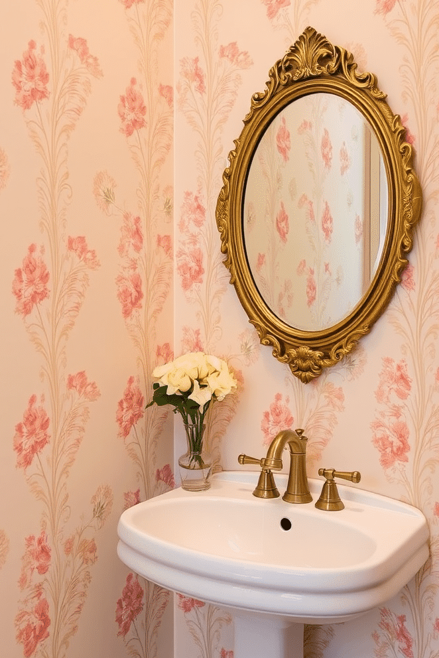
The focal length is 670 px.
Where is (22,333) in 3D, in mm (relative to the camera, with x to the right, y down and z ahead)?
(-409, 9, 1378)

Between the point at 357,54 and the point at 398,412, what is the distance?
821 millimetres

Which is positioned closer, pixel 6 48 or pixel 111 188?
pixel 6 48

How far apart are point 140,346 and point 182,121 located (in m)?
0.63

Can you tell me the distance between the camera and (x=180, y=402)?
1.64m

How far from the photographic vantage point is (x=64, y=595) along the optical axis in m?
1.50

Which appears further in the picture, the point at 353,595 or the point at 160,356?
the point at 160,356

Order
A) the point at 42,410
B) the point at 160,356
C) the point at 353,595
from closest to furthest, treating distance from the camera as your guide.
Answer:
1. the point at 353,595
2. the point at 42,410
3. the point at 160,356

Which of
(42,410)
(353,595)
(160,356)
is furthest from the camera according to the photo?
(160,356)

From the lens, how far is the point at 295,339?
161 centimetres

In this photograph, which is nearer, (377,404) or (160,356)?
(377,404)

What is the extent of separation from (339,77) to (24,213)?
773 mm

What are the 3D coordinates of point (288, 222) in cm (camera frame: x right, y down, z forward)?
(17, -26, 164)

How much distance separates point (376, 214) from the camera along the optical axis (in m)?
1.50

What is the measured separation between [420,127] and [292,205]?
342mm

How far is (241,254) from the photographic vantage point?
5.59 feet

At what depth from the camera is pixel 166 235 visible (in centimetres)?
183

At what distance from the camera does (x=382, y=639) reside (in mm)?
1522

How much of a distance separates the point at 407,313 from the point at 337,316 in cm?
16

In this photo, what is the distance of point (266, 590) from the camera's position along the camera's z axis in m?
1.17

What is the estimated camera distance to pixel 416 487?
1.47 meters

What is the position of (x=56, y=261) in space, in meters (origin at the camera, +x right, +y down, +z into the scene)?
(-0.36, -0.15, 1.46)

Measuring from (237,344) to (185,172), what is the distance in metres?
0.50
